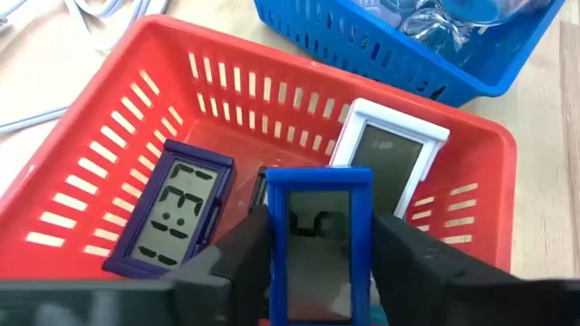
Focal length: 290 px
**longest dimension the grey display seen at (159, 248)
(in cm) Leave out the unit.**
4.5

**The grey display seen at (159, 248) width in cm? Leave out the unit.**
2.1

**What's the camera depth reading for the blue clock seen at (319, 196) in cm? Leave out the unit.**
9.4

